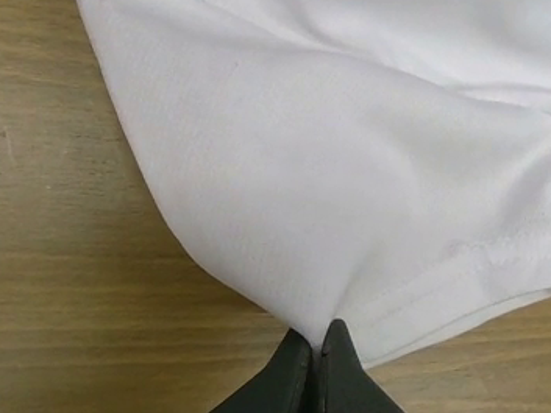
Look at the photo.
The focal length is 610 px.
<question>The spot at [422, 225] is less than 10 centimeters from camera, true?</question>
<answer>No.</answer>
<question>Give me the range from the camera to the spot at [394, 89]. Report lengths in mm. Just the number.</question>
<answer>187</answer>
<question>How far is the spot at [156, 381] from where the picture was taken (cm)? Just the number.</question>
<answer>18.3</answer>
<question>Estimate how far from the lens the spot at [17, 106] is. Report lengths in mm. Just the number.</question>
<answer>177</answer>
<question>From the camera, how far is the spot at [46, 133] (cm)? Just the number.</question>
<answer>17.8</answer>
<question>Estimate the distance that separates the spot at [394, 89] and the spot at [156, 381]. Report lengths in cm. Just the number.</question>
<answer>11.3</answer>
